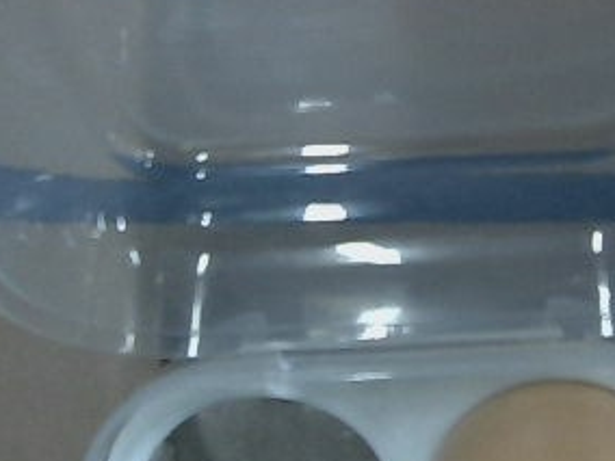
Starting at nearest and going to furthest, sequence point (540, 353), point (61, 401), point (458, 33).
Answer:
point (540, 353)
point (458, 33)
point (61, 401)

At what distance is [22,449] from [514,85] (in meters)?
0.11

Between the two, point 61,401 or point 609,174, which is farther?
point 61,401

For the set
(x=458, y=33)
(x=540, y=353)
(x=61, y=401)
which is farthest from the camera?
(x=61, y=401)

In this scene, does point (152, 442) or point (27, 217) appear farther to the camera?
point (27, 217)

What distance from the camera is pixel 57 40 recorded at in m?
0.18

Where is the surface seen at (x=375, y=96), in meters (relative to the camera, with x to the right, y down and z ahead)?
(0.012, -0.024, 0.174)

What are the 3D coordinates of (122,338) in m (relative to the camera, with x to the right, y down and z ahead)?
(-0.034, 0.020, 0.190)

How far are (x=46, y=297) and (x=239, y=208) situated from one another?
0.130 feet

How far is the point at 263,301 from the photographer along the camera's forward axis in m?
0.18

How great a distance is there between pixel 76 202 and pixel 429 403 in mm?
76

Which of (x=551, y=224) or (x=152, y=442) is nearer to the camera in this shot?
(x=152, y=442)

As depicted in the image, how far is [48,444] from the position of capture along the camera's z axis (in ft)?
0.64

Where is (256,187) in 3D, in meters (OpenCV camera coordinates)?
(-0.009, -0.008, 0.180)

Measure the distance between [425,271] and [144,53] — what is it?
2.46 inches

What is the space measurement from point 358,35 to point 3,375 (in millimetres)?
91

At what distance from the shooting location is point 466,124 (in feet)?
0.57

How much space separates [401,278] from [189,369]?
4.2 cm

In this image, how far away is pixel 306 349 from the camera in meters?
0.15

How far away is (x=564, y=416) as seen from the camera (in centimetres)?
14.0

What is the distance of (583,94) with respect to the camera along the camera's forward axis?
0.559 ft

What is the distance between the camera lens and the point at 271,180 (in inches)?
7.08

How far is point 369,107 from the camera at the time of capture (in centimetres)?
17.5
